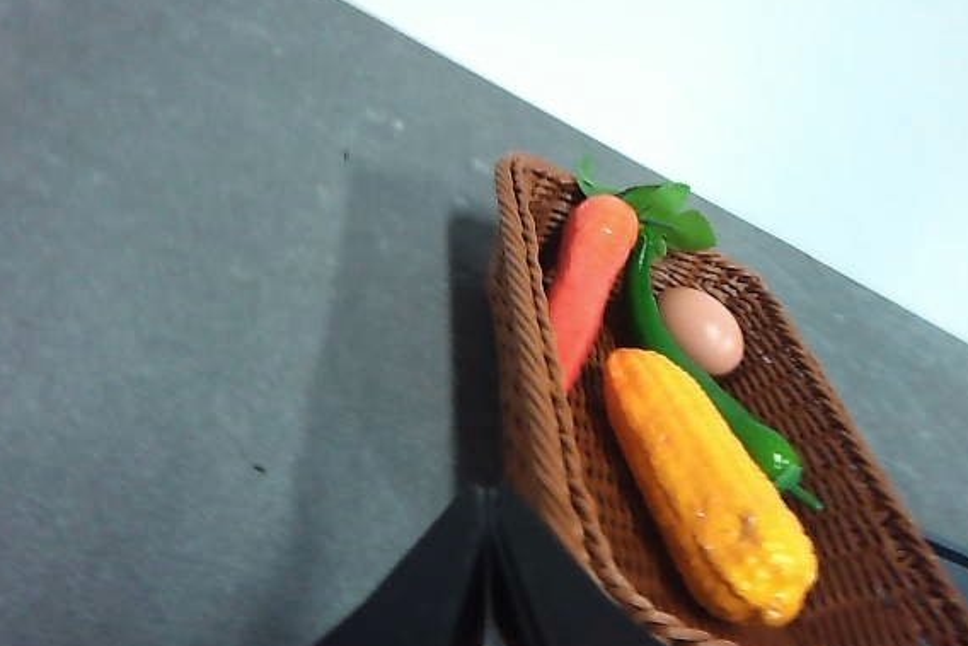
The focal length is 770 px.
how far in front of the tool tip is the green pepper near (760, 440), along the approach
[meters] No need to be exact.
Approx. 0.22 meters.
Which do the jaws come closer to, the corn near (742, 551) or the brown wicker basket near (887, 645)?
My pick is the corn.
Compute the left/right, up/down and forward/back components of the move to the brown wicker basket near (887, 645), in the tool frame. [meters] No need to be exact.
Move 0.16 meters right, 0.16 meters down and 0.14 meters forward.
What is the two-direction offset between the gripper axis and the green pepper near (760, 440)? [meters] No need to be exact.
To line the gripper up with the green pepper near (760, 440) in its own frame, it should move 0.13 meters right and 0.11 meters down.
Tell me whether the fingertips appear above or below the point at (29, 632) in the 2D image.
In the 2D image, the fingertips are above the point at (29, 632).
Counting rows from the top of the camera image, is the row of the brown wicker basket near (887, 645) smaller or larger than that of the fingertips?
The row number is larger for the brown wicker basket near (887, 645).
